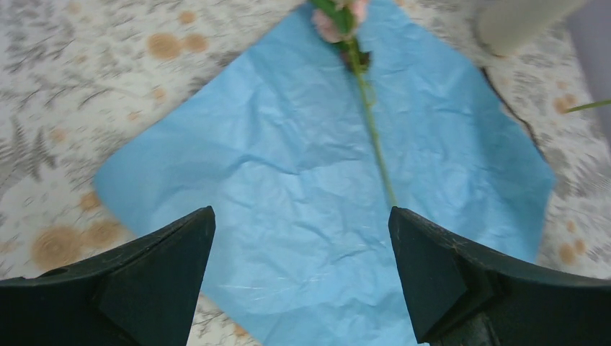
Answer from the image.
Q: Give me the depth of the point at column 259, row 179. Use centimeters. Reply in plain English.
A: The point at column 259, row 179 has a depth from the camera of 38.4 centimeters.
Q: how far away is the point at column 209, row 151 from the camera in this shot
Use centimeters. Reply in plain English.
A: The depth of the point at column 209, row 151 is 37.2 centimeters.
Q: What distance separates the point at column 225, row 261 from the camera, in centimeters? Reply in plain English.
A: The z-distance from the camera to the point at column 225, row 261 is 35.4 centimeters.
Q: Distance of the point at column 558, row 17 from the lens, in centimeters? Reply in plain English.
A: The camera sees the point at column 558, row 17 at a depth of 50.9 centimeters.
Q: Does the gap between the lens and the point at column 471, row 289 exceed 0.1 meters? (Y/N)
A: N
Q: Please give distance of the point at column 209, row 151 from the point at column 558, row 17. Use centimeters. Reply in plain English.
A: The point at column 209, row 151 and the point at column 558, row 17 sit about 59.9 centimeters from each other.
